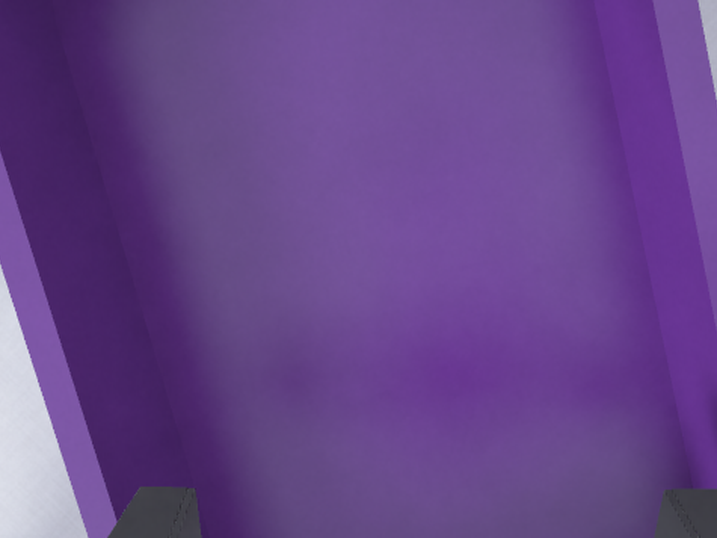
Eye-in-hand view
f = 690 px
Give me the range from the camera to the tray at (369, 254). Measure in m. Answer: Roughly 0.16 m from the viewpoint.
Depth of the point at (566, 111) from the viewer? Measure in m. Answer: Approximately 0.15 m.
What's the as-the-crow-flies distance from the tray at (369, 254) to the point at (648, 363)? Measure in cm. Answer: ~7 cm
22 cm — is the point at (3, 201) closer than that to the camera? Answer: yes
